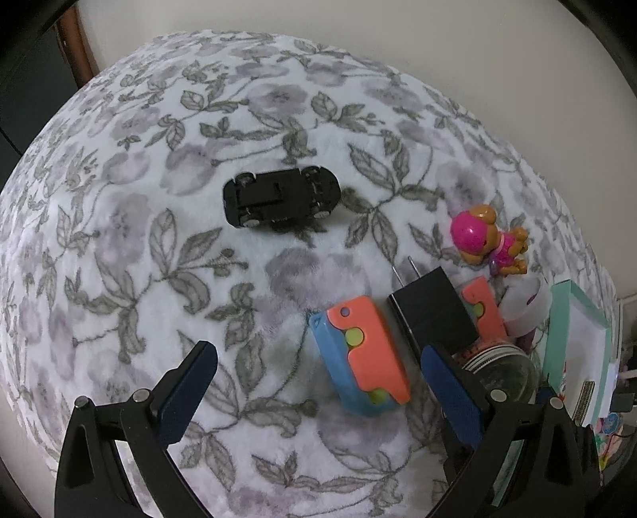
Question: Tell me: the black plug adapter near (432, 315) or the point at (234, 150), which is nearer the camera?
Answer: The black plug adapter near (432, 315).

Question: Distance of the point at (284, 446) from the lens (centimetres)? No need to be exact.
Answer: 12 centimetres or so.

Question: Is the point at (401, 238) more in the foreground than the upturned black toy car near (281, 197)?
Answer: no

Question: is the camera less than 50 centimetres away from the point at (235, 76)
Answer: yes

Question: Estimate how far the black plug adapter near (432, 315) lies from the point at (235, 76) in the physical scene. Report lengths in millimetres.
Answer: Estimated: 318 millimetres.

